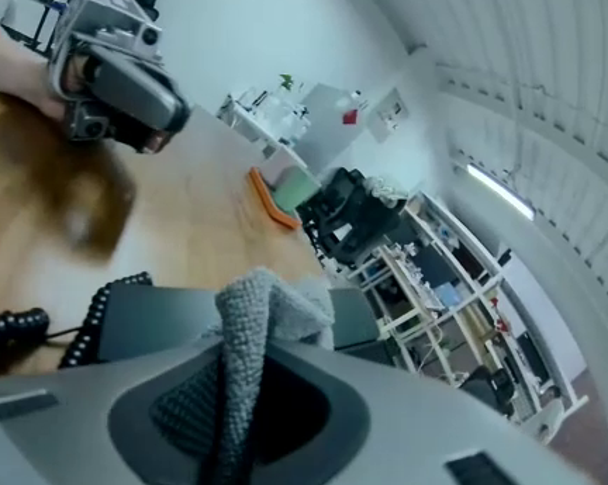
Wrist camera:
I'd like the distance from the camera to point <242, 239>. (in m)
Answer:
Maybe 0.287 metres.
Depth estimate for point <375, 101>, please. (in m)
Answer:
2.449 metres.
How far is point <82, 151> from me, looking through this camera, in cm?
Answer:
Point <82, 151> sits about 13.2 centimetres away.
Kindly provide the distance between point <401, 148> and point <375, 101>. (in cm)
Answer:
Around 91.2 centimetres.
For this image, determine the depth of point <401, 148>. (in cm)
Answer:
Around 308.0 centimetres.
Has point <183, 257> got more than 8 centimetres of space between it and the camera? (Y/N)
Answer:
Y
